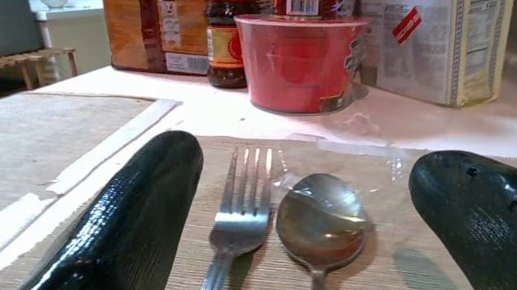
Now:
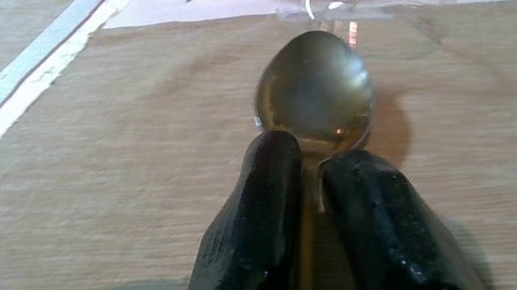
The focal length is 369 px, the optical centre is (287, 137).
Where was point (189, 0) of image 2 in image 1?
[242, 119]
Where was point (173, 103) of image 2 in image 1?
[219, 207]
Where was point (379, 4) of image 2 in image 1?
[407, 145]
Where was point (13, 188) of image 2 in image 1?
hidden
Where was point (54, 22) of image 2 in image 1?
[130, 122]
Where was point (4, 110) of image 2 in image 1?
[79, 191]
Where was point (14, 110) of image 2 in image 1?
[87, 192]
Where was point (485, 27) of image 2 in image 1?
hidden
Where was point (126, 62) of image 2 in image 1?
hidden
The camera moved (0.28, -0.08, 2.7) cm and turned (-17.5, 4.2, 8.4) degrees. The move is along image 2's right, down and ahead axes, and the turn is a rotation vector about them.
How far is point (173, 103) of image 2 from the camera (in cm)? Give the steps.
In image 1: (219, 207)
Lens distortion: small
Without the rotation = (219, 207) rotated by (17.5, -4.2, -8.4) degrees = (194, 105)
Shift in x = 194 - 173 = 21 px
Pixels from centre = 194 - 287 = -93 px
Depth = (focal length × move right - pixels from centre × move ahead) / shift = (369 × 0.28 - (-93) × 2.7) / 21 = (103.32 - (-251.1)) / 21 = 354.42 / 21 = 16.9 cm
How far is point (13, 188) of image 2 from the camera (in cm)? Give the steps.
In image 1: hidden, so can't triangulate
Depth ≈ 13.3 cm
